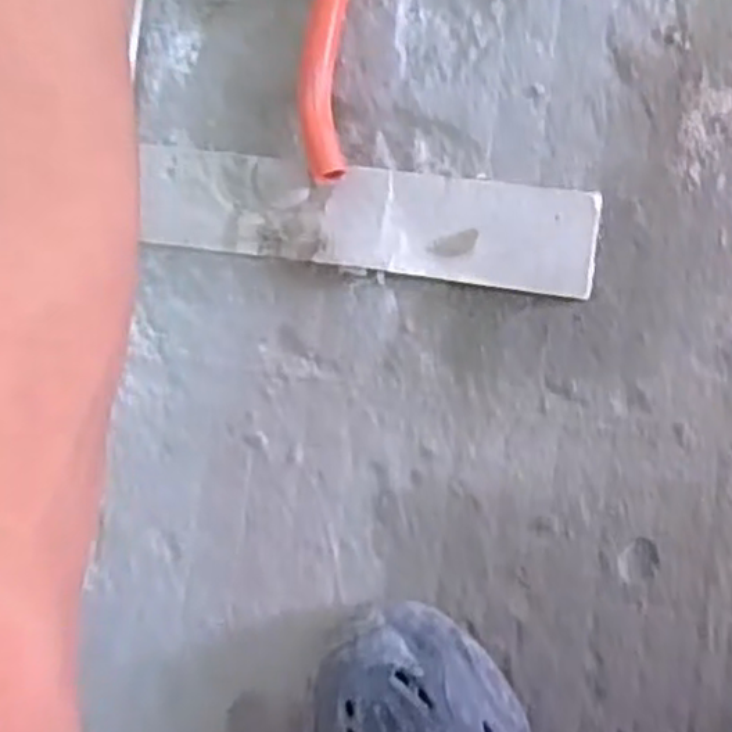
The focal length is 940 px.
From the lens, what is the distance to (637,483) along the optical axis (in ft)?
1.788

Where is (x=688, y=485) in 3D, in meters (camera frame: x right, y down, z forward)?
(0.187, 0.069, 0.537)

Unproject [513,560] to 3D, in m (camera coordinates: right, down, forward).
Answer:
(0.089, 0.114, 0.566)

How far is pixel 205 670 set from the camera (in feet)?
2.040

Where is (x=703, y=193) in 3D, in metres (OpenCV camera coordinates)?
(0.197, -0.100, 0.523)

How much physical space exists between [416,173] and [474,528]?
0.216 m

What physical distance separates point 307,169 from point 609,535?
285 millimetres

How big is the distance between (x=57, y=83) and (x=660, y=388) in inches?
16.79

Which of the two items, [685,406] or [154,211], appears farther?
[154,211]

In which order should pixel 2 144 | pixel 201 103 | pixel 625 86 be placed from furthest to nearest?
pixel 201 103 > pixel 625 86 > pixel 2 144

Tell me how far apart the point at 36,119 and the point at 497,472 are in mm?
422

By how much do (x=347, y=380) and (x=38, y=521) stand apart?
39.6cm

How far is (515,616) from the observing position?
570 millimetres

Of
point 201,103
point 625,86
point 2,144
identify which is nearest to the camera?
point 2,144

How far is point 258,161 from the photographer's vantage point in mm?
585

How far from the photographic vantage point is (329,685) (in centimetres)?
56.4

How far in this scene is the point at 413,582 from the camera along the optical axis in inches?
22.97

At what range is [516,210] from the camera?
0.538m

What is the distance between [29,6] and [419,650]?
442mm

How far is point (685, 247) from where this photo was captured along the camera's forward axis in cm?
52.8

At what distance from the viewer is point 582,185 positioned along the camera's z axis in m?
0.538

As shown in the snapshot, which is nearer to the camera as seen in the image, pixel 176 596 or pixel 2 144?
pixel 2 144
